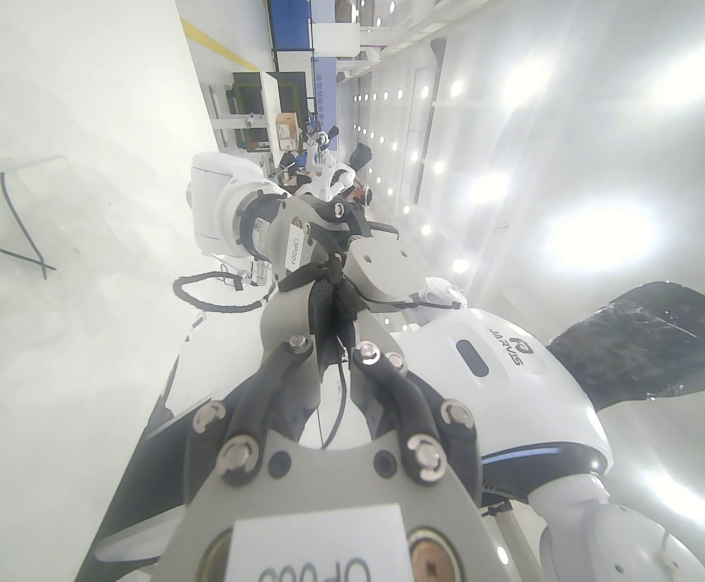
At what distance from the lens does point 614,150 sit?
2.697 m

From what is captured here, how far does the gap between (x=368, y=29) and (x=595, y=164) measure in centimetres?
515.0

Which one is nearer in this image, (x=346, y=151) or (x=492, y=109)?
(x=492, y=109)

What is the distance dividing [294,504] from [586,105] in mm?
4643

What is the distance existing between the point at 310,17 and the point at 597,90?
465.8 centimetres

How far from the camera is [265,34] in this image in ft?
14.425

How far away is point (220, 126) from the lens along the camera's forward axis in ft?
6.041

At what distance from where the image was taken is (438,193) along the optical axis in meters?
5.204

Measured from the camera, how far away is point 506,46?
11.899 ft

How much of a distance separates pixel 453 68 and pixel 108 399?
6.388 metres

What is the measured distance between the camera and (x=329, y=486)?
5.6 centimetres

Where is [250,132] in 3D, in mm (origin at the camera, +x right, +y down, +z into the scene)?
(-907, -1605, 2522)

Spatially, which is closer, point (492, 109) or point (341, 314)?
point (341, 314)

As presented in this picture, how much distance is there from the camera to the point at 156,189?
388mm

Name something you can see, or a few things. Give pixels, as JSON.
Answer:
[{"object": "thin black strap", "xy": [25, 226]}]

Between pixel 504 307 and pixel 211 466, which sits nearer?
pixel 211 466

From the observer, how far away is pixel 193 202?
25.8cm

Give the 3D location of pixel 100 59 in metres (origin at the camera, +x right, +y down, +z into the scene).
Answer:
(-0.293, -0.282, 0.302)
